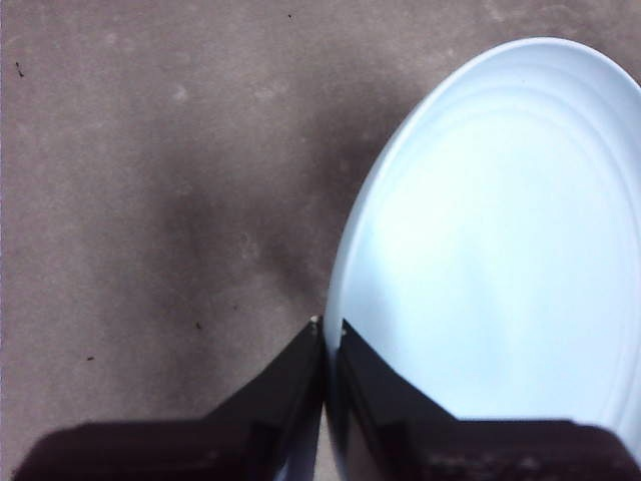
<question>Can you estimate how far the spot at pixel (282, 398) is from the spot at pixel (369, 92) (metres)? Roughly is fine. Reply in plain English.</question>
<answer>The direct distance between the spot at pixel (369, 92) and the spot at pixel (282, 398) works out to 0.37 metres.</answer>
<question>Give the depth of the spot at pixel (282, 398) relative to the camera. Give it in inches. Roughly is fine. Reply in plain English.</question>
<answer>The camera is separated from the spot at pixel (282, 398) by 3 inches.</answer>
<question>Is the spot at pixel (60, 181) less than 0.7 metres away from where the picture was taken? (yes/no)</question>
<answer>yes</answer>
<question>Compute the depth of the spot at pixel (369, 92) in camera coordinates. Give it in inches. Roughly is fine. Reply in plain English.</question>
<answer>The spot at pixel (369, 92) appears at a camera distance of 16 inches.</answer>
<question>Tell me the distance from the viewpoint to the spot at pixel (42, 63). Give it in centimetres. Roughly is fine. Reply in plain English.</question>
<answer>The camera is separated from the spot at pixel (42, 63) by 38 centimetres.</answer>
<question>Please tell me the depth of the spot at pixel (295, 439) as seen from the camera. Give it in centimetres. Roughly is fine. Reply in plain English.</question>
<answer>In camera coordinates, the spot at pixel (295, 439) has a depth of 9 centimetres.</answer>
